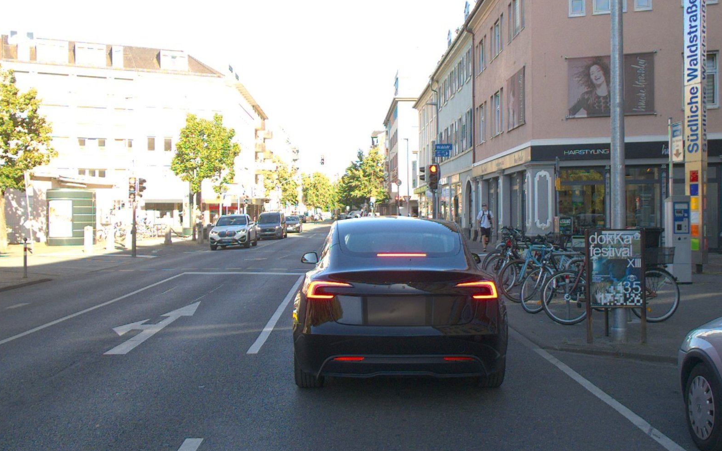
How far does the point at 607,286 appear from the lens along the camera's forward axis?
851 centimetres

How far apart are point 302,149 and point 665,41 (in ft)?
136

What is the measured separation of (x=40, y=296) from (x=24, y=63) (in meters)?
70.6

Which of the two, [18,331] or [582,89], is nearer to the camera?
[18,331]

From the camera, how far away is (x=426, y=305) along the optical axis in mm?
5757

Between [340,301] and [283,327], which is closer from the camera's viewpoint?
[340,301]

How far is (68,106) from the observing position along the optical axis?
78.2 metres

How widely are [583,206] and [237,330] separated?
25.5m

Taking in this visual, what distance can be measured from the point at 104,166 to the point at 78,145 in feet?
11.0

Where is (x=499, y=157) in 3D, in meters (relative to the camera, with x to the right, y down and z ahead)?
(6.23, -2.91, 32.94)

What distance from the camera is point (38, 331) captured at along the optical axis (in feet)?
33.1

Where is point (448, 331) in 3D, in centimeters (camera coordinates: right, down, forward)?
(66, 77, 561)

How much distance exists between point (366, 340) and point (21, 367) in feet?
13.0

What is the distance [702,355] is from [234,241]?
30722 millimetres

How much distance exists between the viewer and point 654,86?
2580 cm

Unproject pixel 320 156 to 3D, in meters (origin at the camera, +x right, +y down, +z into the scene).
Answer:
(-3.52, -5.70, 64.33)

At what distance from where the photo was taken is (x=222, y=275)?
1821 centimetres

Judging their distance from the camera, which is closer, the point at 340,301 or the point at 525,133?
the point at 340,301

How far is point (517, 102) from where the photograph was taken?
29517 mm

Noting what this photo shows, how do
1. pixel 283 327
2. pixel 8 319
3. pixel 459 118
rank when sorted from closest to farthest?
1. pixel 283 327
2. pixel 8 319
3. pixel 459 118

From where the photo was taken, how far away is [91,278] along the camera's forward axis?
63.1 feet

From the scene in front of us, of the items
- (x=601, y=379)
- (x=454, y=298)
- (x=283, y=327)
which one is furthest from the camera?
(x=283, y=327)

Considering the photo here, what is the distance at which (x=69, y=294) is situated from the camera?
1526 centimetres
